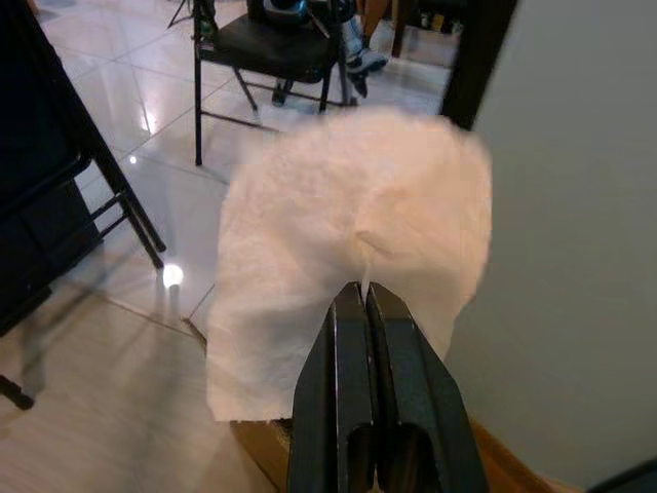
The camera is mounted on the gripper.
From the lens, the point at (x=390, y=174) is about 0.111 m away.
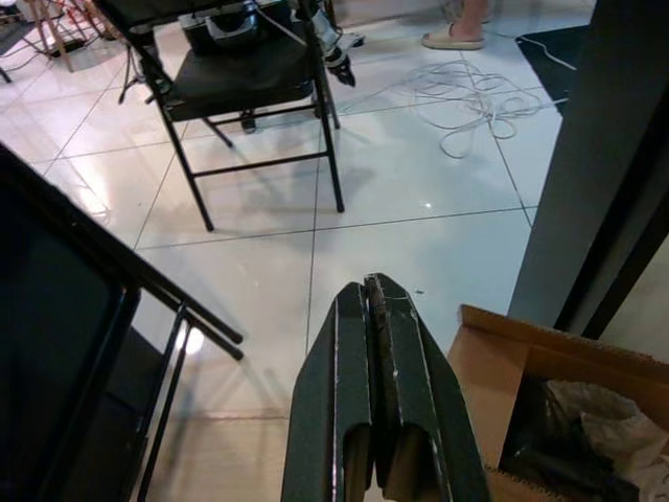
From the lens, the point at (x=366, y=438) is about 0.065 m away.
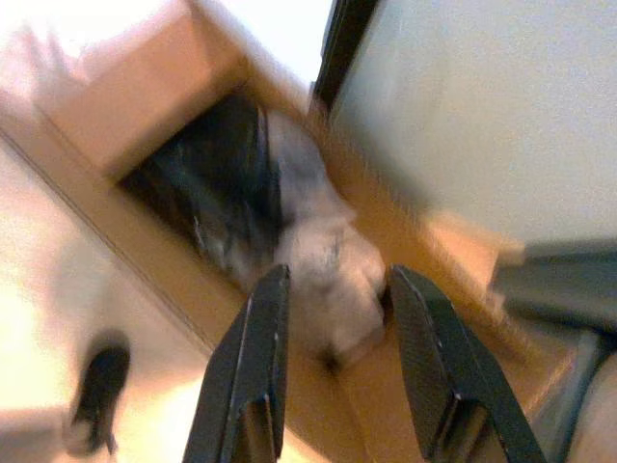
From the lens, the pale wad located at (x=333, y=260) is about 0.508 m away.
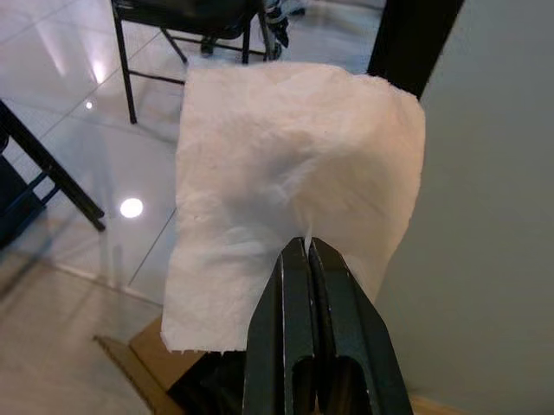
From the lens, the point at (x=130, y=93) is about 1.129 m away.
